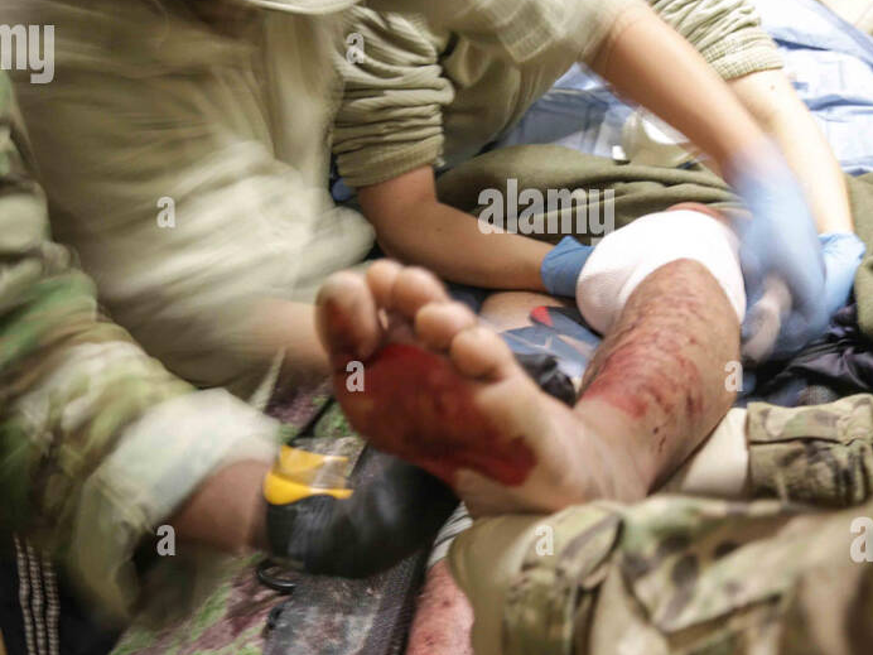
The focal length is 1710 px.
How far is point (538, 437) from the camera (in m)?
1.16
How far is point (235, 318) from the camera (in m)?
1.32
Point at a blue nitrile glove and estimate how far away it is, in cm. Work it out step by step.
Pixel: (782, 249)
Endpoints: (765, 160), (805, 343)
Apparent size = sqrt((805 - 765)^2 + (343 - 160)^2) = 187 px
True size ≈ 17.6 cm
Depth = focal length * true size / apparent size = 1710 * 17.6 / 187 = 160.9 cm
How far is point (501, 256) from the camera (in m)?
1.72
